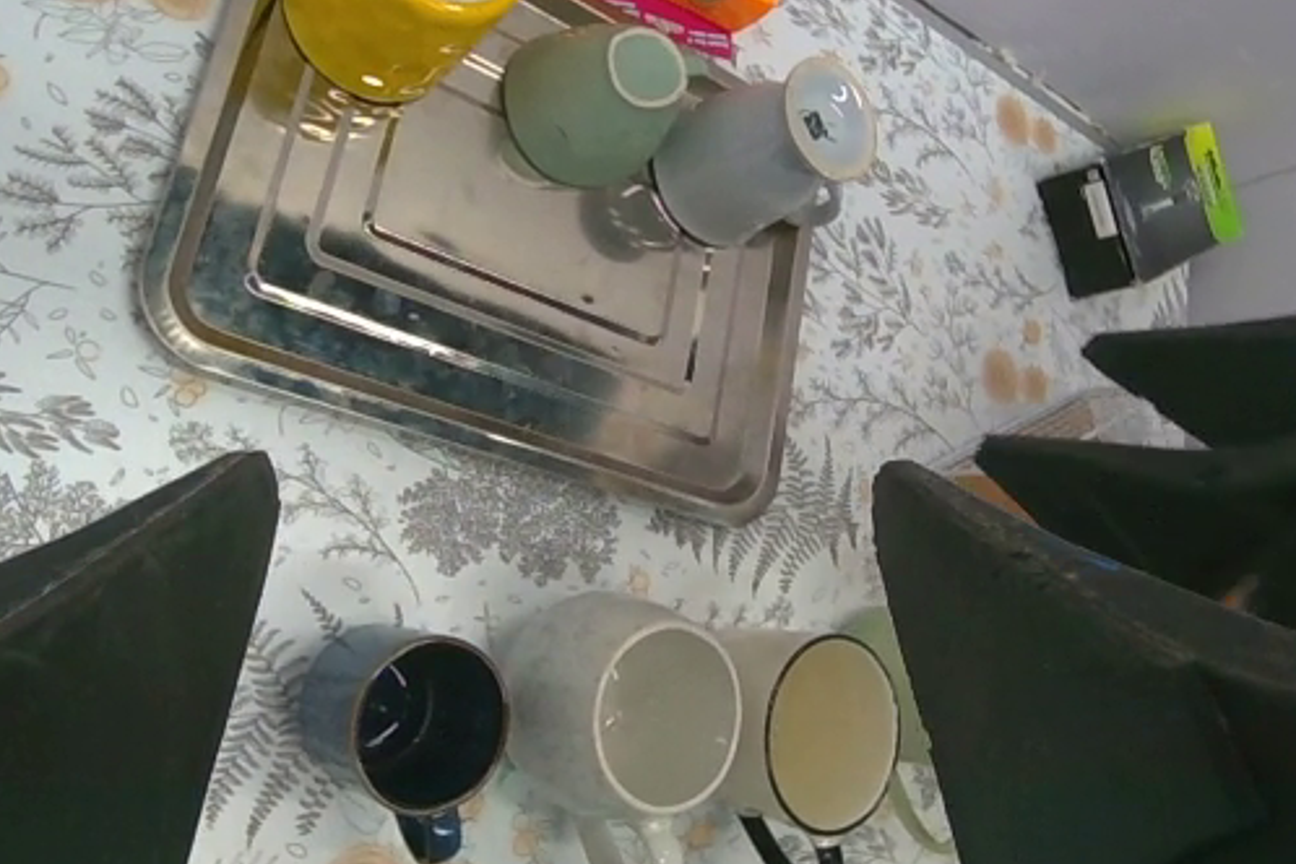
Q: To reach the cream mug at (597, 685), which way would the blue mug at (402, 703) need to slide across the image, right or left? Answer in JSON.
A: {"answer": "right"}
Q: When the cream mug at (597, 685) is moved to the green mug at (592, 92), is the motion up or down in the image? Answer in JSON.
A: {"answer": "up"}
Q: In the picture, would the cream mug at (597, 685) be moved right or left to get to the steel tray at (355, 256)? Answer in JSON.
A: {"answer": "left"}
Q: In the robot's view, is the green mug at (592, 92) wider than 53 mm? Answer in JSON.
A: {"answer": true}
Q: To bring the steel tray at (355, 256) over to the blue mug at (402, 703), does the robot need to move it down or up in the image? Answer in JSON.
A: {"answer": "down"}
